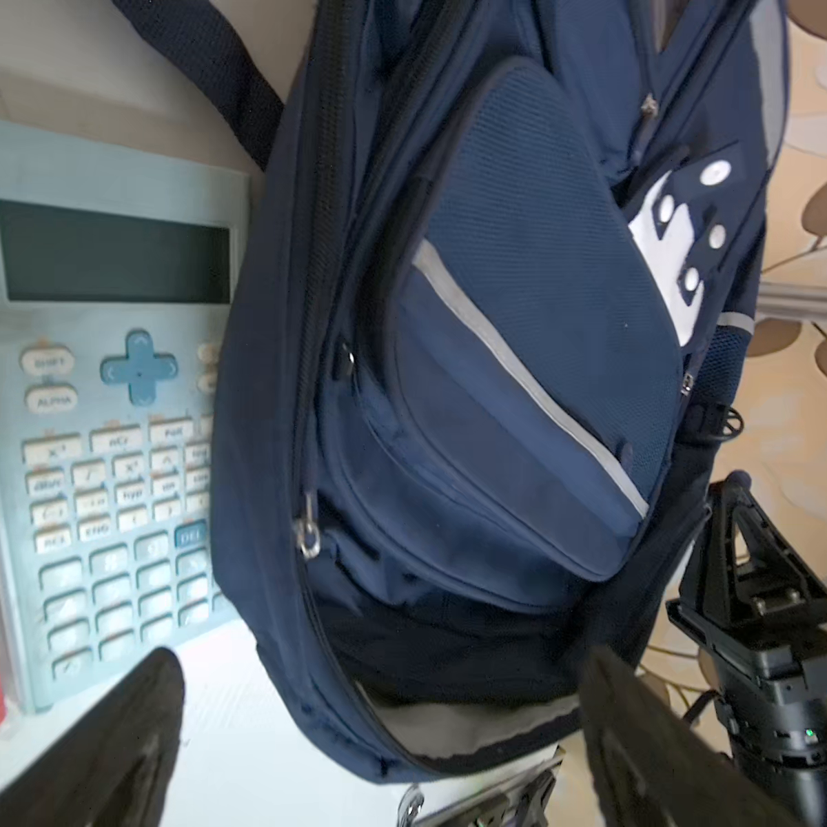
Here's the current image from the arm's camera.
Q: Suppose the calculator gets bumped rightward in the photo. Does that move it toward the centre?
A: yes
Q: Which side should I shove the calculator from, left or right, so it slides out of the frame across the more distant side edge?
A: left
